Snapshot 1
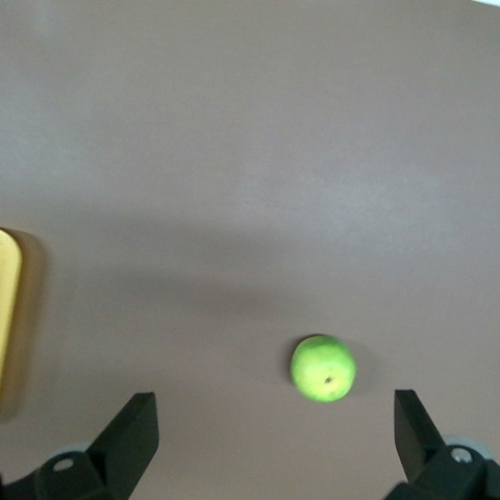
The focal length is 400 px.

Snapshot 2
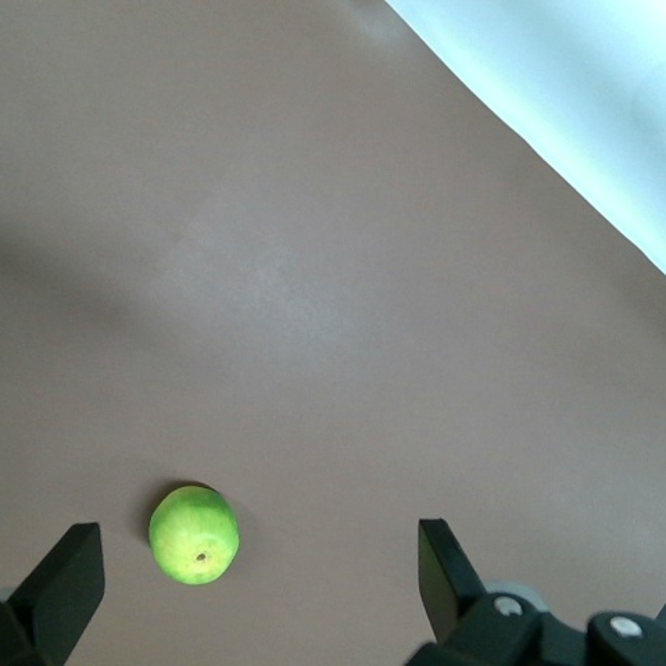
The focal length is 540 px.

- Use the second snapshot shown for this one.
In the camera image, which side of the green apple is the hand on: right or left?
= right
